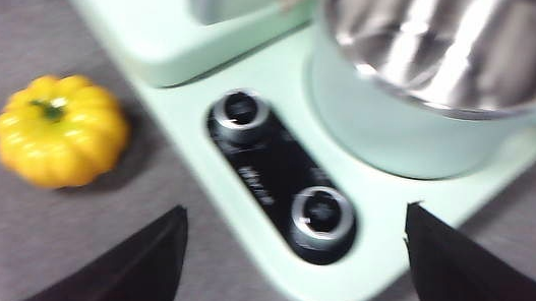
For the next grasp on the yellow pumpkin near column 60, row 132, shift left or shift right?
Left
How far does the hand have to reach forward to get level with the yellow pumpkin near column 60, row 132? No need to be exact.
About 18 cm
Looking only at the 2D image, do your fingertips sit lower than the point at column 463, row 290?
No
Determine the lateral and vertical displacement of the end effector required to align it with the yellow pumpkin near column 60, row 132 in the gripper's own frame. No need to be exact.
Left by 16 cm, down by 5 cm
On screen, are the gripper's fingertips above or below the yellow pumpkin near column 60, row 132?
Below
